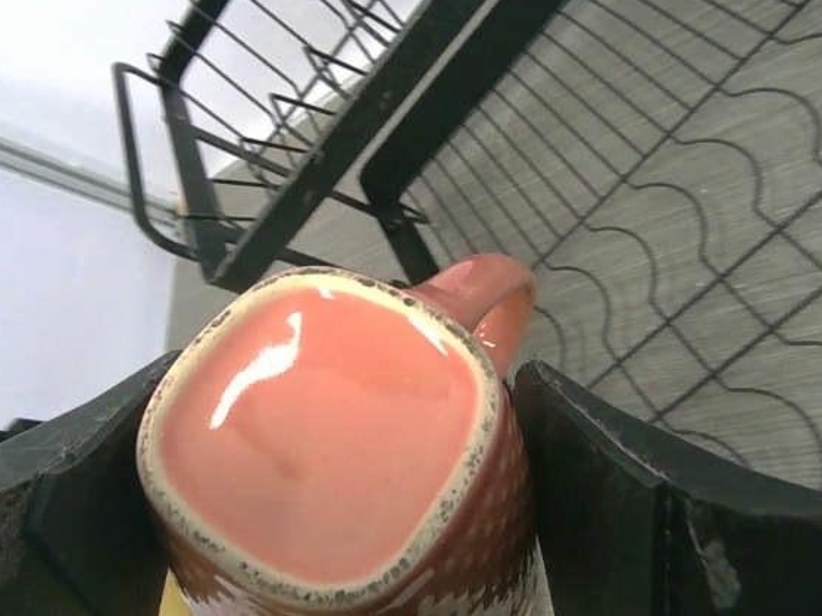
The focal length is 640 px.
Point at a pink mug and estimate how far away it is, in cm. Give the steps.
Location: (333, 447)
Opposite edges: (138, 450), (522, 448)
Apparent size = √((522 - 138)² + (450 - 448)²) = 384 px
Actual size ≈ 5.6 cm
Distance = focal length · actual size / apparent size = 640 · 5.6 / 384 = 9.3 cm
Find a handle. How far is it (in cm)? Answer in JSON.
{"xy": [480, 290], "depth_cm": 13.0}
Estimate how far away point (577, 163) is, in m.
0.424
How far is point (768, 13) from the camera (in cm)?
36.1
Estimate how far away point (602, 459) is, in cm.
9.4
